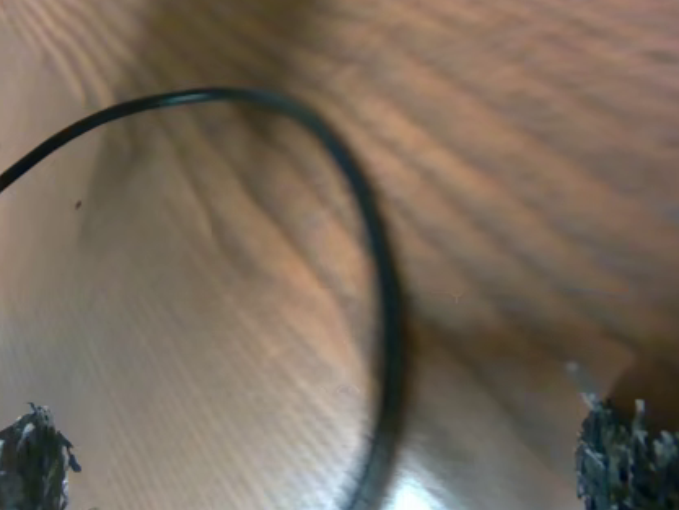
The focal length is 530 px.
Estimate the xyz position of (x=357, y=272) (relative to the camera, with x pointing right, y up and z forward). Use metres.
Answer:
(0.004, -0.005, 0.135)

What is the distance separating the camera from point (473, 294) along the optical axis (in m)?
0.116

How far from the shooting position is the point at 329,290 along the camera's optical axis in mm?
139

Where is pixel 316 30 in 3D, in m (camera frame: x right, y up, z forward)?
(-0.007, 0.068, 0.160)

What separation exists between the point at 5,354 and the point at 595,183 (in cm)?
27.2

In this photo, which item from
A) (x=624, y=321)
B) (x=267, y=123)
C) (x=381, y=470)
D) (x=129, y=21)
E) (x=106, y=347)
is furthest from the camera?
(x=129, y=21)

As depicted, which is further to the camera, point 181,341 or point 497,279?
point 181,341

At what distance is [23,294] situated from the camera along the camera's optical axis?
0.253 metres

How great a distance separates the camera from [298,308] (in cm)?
14.5

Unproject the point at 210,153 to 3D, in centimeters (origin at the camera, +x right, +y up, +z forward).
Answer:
(-4.4, 3.5, 18.1)

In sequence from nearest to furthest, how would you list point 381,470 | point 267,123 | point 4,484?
point 4,484
point 381,470
point 267,123

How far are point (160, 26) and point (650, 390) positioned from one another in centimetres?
21.4

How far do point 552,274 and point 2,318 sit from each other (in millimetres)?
272

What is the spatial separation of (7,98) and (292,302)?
276mm

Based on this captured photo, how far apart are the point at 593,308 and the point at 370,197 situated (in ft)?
0.193

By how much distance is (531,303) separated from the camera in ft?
0.356

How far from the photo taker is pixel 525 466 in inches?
4.06

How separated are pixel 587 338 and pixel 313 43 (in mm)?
113

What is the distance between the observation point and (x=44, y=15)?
0.300 m

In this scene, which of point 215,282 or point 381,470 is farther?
point 215,282

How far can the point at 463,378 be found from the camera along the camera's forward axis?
11.4 centimetres

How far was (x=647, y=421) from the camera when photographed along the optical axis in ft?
0.305

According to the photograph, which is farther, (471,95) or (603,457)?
(471,95)
